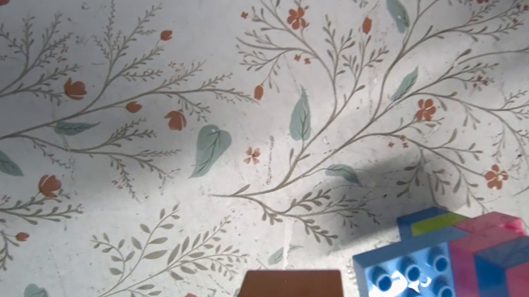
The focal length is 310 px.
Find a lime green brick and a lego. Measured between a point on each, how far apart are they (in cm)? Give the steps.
Lime green brick: at (444, 220), depth ≈ 19.7 cm
Lego: at (404, 271), depth ≈ 15.7 cm
Offset in the image plane ≈ 4.2 cm
Depth offset = 19.7 − 15.7 = 4.0 cm
Distance = √(offset in the image plane² + depth offset²) = √(4.2² + 4.0²) = 5.8 cm
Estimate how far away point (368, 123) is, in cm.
21.3
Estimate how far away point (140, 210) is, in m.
0.186
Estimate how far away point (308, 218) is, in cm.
20.8
